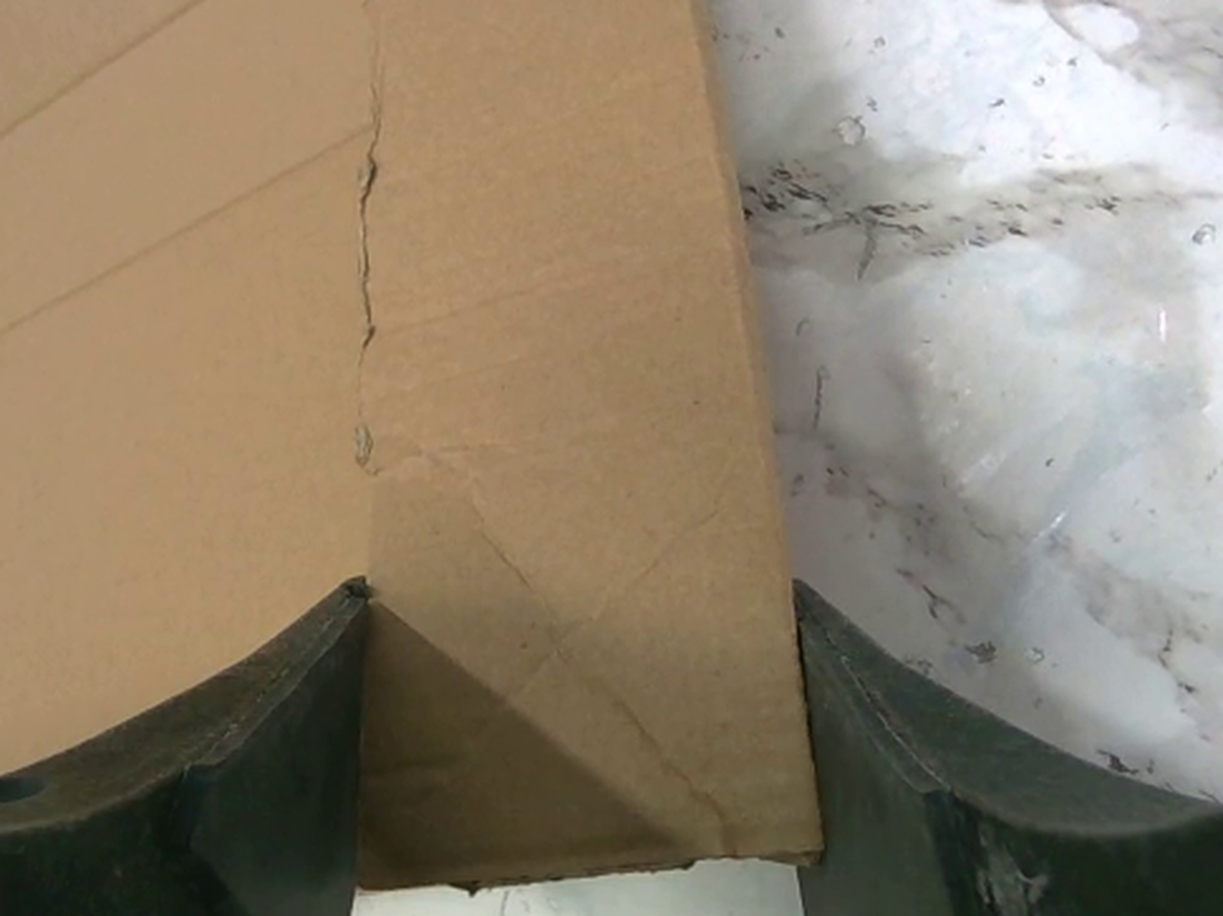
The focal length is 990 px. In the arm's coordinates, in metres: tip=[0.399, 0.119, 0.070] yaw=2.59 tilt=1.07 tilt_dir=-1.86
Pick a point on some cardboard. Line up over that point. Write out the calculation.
Cardboard: at (308, 258)
Spot straight below the gripper: (589, 603)
Gap right in the image ~ -0.106 m
Gap up in the image ~ 0.089 m
Image right, in the arm's axes = (cos(yaw), sin(yaw)) = (cos(2.59), sin(2.59)) = (-0.852, 0.524)
Image up, in the arm's axes = (-sin(yaw), cos(yaw)) = (-0.524, -0.852)
Move = gap right * image right + gap up * image up = -0.106 * (-0.852, 0.524) + 0.089 * (-0.524, -0.852) = (0.044, -0.131) m
Target = tip + move = (0.399, 0.119) + (0.044, -0.131) = (0.443, -0.012) m
Length of the move = sqrt(0.044**2 + (-0.131)**2) = 0.138 m
Lined up before moving (within 0.02 m)? 0.138 >= 0.02, so no
